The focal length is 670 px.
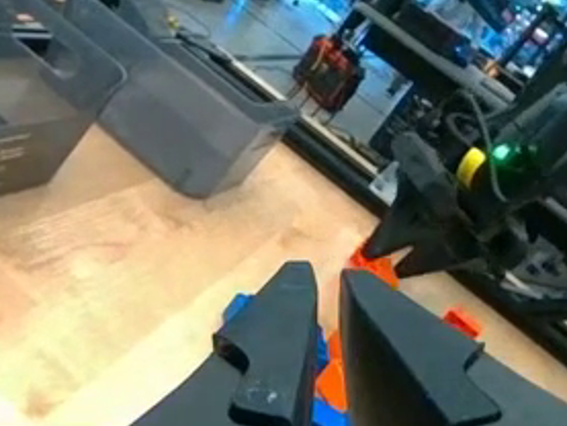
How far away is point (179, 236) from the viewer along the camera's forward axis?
1.538ft

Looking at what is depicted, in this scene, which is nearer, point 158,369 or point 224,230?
point 158,369

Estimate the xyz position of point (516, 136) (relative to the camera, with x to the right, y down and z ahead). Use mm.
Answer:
(169, -56, 484)

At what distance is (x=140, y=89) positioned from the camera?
1.662 ft

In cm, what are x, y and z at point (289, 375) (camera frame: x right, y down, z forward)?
(0.1, 1.7, 6.9)

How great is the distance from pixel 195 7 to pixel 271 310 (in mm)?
4933

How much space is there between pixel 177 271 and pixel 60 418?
0.16 metres

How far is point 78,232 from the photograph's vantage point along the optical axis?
40.1 cm

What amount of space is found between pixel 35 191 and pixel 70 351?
13.0 centimetres

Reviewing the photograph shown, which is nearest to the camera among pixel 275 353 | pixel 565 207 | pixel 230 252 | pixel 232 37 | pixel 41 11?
pixel 275 353

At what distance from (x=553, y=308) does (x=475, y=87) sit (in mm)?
638

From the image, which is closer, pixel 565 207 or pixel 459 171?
pixel 459 171

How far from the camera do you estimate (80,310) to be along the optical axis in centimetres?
34.7

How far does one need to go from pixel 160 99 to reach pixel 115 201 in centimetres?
9.5

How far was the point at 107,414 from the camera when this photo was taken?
0.30 m

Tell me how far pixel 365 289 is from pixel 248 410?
3.6cm

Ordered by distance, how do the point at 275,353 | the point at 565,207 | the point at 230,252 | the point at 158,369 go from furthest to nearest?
the point at 565,207
the point at 230,252
the point at 158,369
the point at 275,353

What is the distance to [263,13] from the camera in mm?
4630

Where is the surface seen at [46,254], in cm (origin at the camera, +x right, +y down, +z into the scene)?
(-13.2, 2.3, 36.5)

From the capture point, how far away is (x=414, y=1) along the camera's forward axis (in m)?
1.33

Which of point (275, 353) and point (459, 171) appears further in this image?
point (459, 171)

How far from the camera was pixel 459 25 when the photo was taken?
1.38m

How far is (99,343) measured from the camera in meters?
0.34
